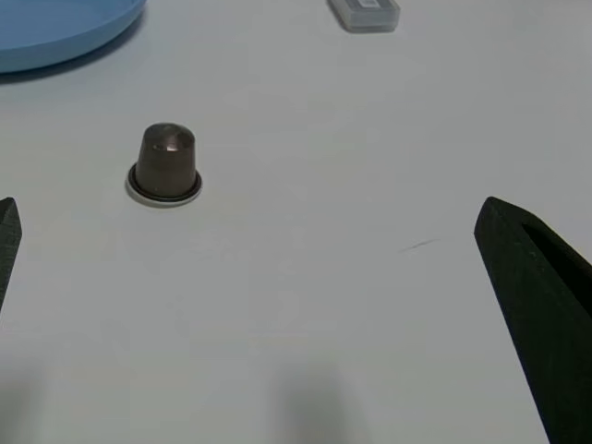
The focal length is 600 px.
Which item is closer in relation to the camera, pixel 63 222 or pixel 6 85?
pixel 63 222

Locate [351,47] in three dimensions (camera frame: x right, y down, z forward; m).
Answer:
(0.034, -0.116, 0.415)

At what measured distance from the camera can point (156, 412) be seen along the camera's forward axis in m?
0.198

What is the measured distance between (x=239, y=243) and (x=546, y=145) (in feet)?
0.600

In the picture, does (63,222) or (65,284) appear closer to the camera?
(65,284)

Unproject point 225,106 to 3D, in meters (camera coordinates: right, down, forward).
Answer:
(-0.042, -0.067, 0.347)

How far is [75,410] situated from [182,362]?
42 millimetres

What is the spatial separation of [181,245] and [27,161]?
103 millimetres

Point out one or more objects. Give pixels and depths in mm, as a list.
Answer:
- dark capsule [163, 163]: 266 mm

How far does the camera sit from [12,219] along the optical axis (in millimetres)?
108

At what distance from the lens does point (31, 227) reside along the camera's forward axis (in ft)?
0.843

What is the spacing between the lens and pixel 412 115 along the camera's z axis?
357 millimetres

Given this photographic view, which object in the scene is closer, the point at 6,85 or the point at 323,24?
the point at 6,85

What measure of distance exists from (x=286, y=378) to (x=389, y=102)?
203mm

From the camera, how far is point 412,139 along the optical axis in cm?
33.9

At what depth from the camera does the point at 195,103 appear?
1.134 feet

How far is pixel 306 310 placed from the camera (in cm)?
24.0

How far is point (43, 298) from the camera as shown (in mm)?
228
